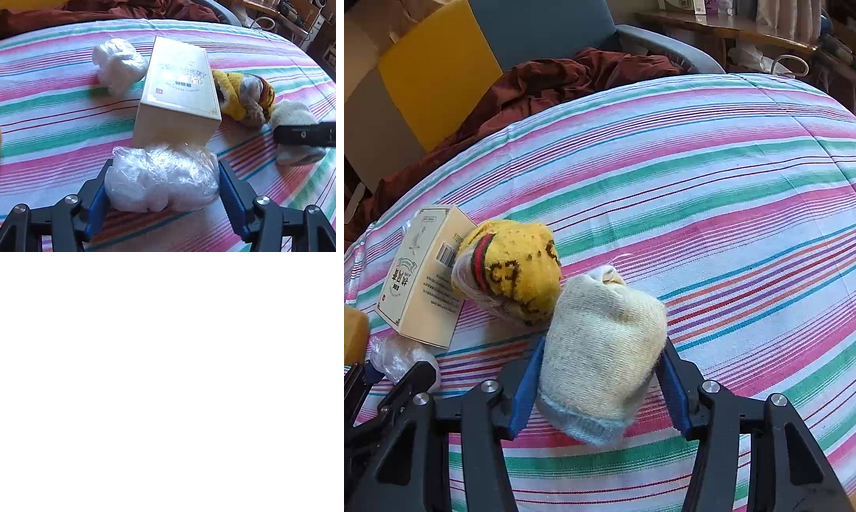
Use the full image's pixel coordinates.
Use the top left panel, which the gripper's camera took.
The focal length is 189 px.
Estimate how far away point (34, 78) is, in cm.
16.1
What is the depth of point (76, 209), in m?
0.07
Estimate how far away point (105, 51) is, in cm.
16.4
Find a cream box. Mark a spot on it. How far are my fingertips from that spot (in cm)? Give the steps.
Where the fingertips would meet: pixel (166, 161), depth ≈ 13.1 cm
Cream box: pixel (178, 93), depth ≈ 12.0 cm
Forward = object depth − fingertip depth = 12.0 − 13.1 = -1.1 cm
Right of the fingertips ≈ 0.8 cm
Down from the fingertips ≈ -4.6 cm
Straight-line distance = √(forward² + right² + down²) = √((-1.1)² + 0.8² + (-4.6)²) = 4.8 cm
